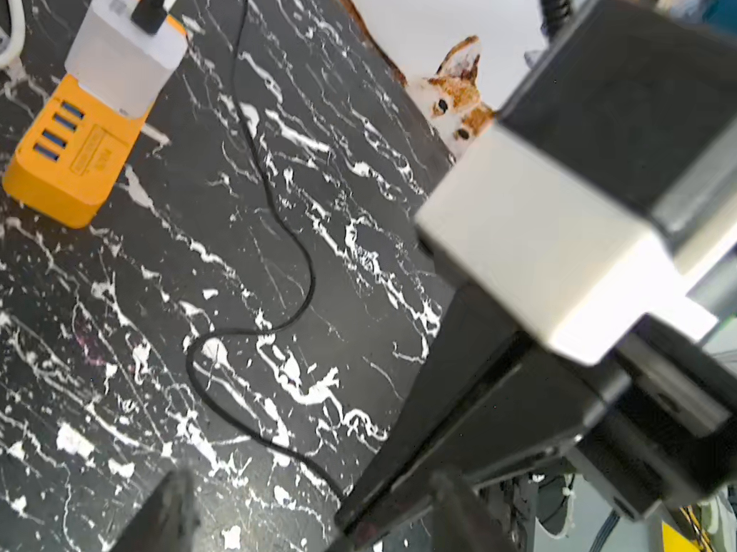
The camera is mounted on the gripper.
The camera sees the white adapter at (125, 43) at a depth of 0.25 m.
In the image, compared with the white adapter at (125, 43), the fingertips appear lower.
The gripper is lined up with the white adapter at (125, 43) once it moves 0.10 m left and 0.05 m up.
